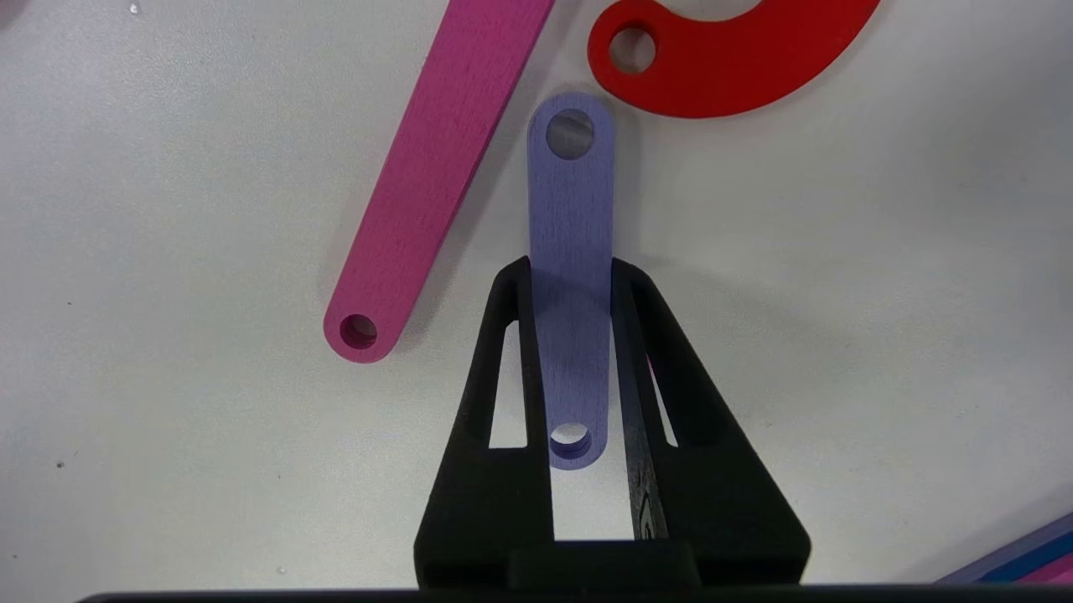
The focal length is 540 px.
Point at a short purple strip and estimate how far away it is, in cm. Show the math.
Pixel: (570, 193)
Edges: (571, 91), (571, 469)
Span in pixels = 469 - 91 = 378 px
True span ≈ 8.4 cm
Depth = focal length × true span / span in pixels = 540 × 8.4 / 378 = 12.0 cm
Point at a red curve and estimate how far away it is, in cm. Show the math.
Pixel: (728, 66)
Edges: (588, 59), (836, 59)
Span in pixels = 836 - 588 = 248 px
True span ≈ 4.9 cm
Depth = focal length × true span / span in pixels = 540 × 4.9 / 248 = 10.7 cm
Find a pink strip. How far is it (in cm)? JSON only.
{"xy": [438, 175], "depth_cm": 11.9}
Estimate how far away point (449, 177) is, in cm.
11.9
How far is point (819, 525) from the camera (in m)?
0.15
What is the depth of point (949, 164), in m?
0.12
